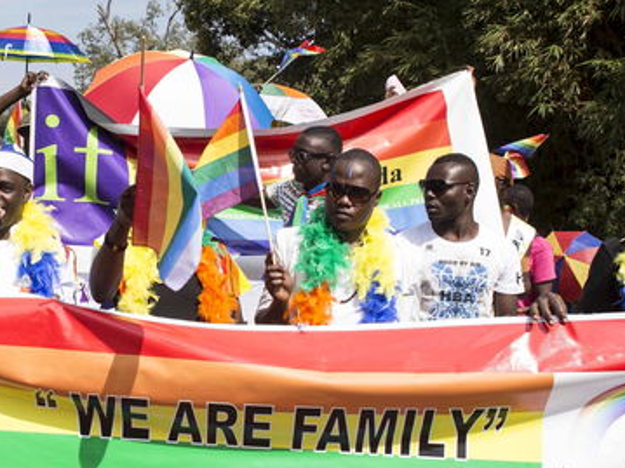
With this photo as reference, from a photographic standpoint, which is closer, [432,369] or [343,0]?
[432,369]

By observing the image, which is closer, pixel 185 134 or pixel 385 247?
pixel 385 247

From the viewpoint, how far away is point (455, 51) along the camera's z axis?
12.6 metres

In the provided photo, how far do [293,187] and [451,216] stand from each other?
1.49 metres

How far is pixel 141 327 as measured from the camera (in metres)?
3.75

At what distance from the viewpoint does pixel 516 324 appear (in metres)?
3.87

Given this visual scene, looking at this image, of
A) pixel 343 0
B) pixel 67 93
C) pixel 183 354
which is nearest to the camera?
pixel 183 354

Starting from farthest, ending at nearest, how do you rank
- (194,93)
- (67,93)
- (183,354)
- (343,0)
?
(343,0)
(194,93)
(67,93)
(183,354)

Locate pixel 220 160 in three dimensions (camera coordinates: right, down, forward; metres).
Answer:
(-0.38, -0.30, 4.29)

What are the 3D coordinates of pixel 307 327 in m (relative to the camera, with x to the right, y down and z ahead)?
(-0.02, 0.35, 3.82)

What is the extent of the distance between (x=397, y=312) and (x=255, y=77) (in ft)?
70.7

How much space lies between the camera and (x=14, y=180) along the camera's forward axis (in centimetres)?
422

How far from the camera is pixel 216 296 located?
428 cm

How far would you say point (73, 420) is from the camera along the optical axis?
3763mm

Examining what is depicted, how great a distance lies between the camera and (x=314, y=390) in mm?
3747

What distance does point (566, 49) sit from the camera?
34.4ft

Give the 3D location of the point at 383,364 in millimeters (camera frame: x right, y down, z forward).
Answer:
(254, 474, 3795)

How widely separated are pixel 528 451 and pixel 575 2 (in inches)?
288

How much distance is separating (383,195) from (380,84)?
8.40m

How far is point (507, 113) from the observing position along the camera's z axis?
11.7m

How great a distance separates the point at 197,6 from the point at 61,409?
24116 mm

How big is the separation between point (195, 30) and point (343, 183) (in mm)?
24156
